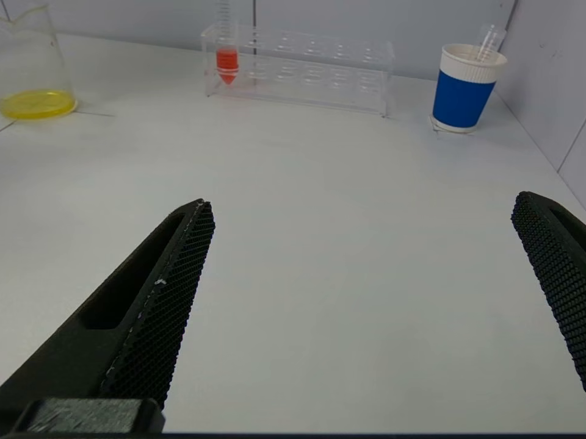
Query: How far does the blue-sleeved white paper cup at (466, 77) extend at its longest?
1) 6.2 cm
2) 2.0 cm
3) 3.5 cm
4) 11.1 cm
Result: 4
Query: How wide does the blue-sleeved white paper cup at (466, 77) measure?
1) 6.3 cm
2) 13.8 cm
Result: 1
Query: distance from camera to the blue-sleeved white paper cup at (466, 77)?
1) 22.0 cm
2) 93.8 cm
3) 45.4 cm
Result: 3
